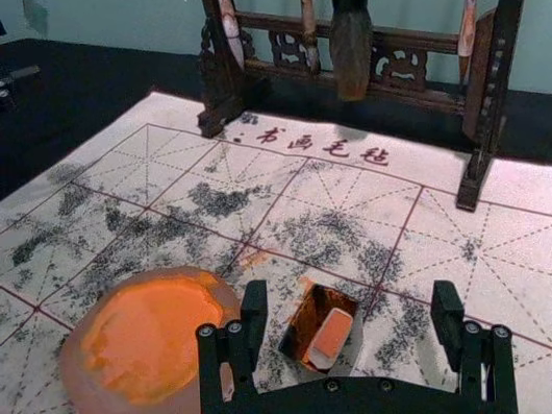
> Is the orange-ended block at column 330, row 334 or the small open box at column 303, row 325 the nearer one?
the orange-ended block
